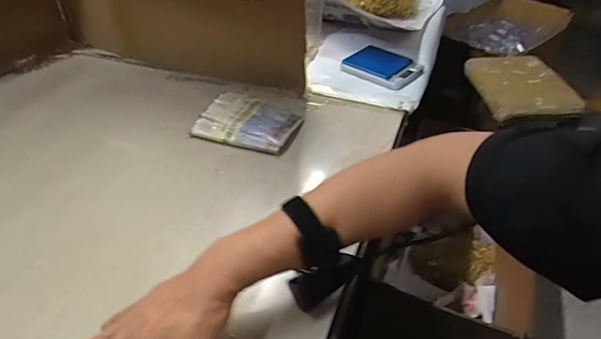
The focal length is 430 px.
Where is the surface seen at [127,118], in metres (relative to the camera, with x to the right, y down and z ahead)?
(-0.281, -0.083, 0.695)

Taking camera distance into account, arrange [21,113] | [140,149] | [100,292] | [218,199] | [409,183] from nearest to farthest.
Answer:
[409,183], [100,292], [218,199], [140,149], [21,113]

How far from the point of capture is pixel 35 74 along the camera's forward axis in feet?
2.614

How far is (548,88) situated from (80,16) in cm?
122.4

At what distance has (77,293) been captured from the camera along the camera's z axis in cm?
43.9

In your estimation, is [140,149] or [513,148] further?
[140,149]

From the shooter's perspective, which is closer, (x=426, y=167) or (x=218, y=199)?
(x=426, y=167)

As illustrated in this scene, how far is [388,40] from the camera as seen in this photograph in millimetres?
930

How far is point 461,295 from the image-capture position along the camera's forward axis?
1.091 meters

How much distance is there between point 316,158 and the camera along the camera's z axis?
0.598 meters

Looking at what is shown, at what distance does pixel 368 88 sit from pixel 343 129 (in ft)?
0.437

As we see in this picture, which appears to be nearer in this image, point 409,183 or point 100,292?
point 409,183

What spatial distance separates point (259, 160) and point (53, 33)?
569mm

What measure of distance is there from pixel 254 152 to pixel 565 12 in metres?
2.128

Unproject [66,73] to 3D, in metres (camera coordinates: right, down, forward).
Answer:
(-0.438, -0.180, 0.799)

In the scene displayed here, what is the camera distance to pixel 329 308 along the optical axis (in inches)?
16.00

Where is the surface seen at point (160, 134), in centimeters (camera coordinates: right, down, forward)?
(-21.5, -5.4, 65.7)

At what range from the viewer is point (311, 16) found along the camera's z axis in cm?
96.9

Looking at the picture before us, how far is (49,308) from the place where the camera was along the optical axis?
42.6cm

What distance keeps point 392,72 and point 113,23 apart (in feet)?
1.805

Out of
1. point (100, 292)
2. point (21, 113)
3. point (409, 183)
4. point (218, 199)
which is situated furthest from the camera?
point (21, 113)

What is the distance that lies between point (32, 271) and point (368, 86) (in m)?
0.576

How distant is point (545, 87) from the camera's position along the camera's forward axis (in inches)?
48.97
